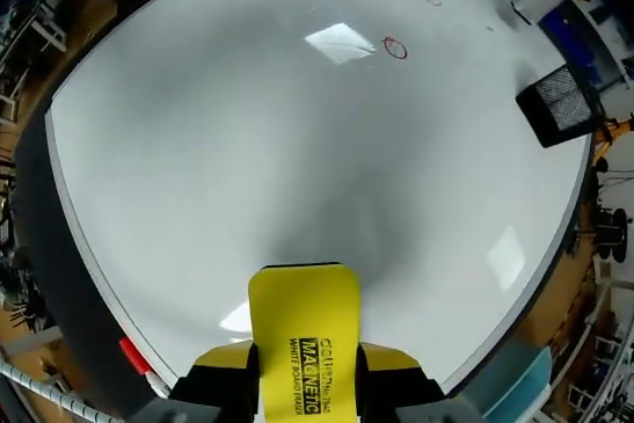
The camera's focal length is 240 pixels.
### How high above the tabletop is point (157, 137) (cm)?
It's 0.0 cm up.

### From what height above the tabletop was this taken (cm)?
The camera is at 16.4 cm.

